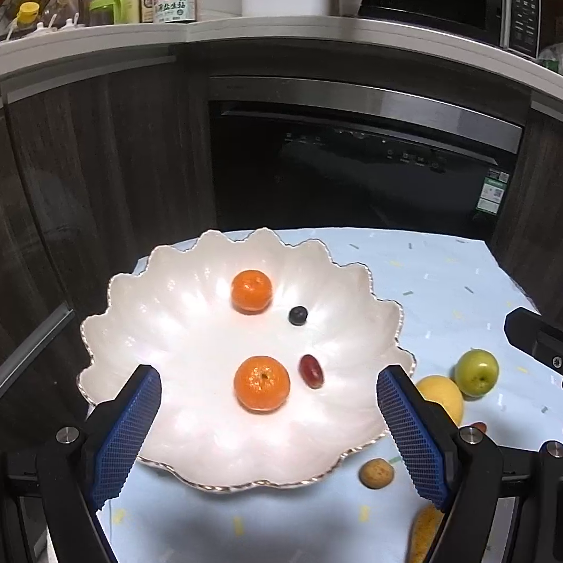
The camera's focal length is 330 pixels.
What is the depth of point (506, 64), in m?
0.311
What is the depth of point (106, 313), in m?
0.281
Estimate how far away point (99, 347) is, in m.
0.255
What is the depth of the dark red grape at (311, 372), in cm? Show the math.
Real span: about 3.3 cm
Edges: (303, 356), (319, 388)
Span in the image = sqrt((319 - 303)^2 + (388 - 356)^2) = 36 px
Depth = focal length * real span / span in the image = 330 * 3.3 / 36 = 30.2 cm
